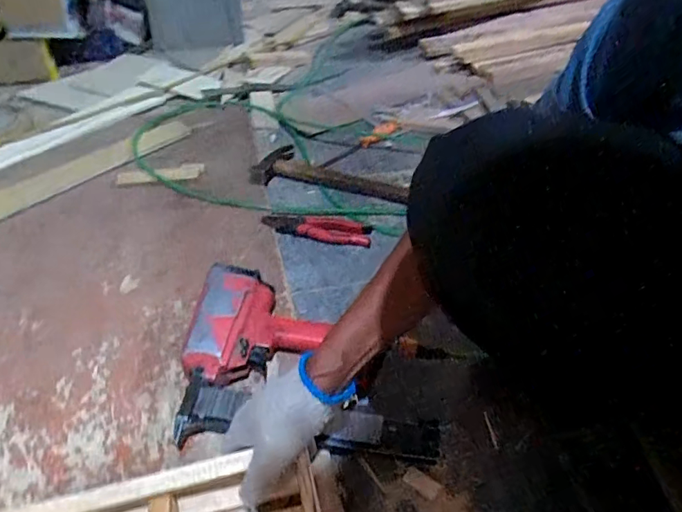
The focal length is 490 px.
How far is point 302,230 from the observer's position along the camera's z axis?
2.747 feet

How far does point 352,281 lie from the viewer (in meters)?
0.772

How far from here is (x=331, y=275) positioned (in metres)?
0.779

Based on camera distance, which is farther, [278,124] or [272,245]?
[278,124]

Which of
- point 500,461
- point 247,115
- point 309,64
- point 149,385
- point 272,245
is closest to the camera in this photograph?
point 500,461

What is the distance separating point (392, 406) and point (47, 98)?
1.217 m

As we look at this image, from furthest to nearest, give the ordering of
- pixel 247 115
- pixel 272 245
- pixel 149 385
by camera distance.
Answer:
1. pixel 247 115
2. pixel 272 245
3. pixel 149 385

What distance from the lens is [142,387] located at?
61.2 cm

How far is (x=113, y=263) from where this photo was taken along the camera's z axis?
0.764m

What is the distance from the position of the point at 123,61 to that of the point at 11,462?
46.17 inches

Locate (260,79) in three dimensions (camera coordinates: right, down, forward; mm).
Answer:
(-212, -465, 1285)

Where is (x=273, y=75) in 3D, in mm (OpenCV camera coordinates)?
(-180, -483, 1306)

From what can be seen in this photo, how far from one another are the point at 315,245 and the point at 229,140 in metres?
0.387

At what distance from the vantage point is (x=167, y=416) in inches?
22.77

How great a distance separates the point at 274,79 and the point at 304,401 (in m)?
1.057

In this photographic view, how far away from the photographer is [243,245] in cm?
80.8

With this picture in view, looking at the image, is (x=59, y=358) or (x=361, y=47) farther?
(x=361, y=47)

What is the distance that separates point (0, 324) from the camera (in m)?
0.696

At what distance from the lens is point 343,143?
3.466 feet

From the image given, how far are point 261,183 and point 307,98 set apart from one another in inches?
16.02

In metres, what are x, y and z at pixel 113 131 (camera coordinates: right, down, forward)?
(-0.515, -0.283, 1.109)

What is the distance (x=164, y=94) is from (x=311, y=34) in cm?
54.8
